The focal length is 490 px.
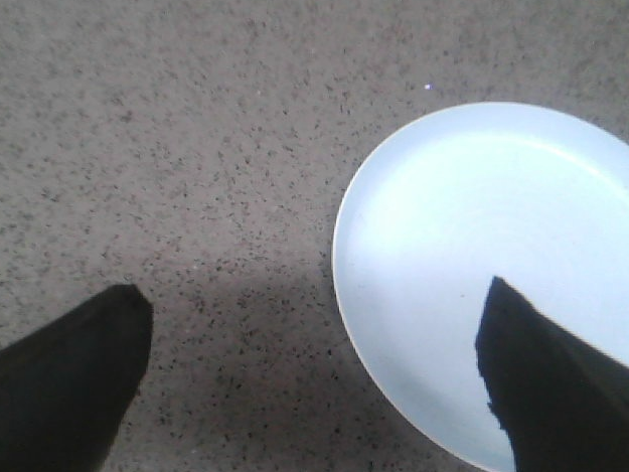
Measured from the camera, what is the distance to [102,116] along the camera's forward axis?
0.912ft

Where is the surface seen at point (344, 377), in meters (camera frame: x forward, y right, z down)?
(0.232, 0.014, 0.065)

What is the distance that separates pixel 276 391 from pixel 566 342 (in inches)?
6.56

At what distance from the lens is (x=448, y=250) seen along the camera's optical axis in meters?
0.26

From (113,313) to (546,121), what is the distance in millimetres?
253

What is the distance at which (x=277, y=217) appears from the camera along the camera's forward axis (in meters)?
0.26

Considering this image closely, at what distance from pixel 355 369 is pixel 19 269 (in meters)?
0.17

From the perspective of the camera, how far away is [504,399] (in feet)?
0.32

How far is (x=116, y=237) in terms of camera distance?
9.91 inches

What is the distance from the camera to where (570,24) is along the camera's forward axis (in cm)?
31.6

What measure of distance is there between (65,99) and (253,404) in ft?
0.66

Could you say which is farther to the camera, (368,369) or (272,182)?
(272,182)

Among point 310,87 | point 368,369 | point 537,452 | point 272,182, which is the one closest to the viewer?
point 537,452

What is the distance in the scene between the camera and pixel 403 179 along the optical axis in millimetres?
263

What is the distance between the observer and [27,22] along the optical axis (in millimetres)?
303

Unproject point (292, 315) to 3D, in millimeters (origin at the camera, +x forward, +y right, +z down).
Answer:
(241, -11, 38)

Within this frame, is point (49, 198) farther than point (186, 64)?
No

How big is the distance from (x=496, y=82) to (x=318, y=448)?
0.747 feet

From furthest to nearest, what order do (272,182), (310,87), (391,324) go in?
1. (310,87)
2. (272,182)
3. (391,324)

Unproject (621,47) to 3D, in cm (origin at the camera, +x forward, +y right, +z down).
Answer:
(30.9, 19.5, -11.9)

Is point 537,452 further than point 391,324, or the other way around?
point 391,324

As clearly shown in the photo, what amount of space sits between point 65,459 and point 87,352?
16 millimetres

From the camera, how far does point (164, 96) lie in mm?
285
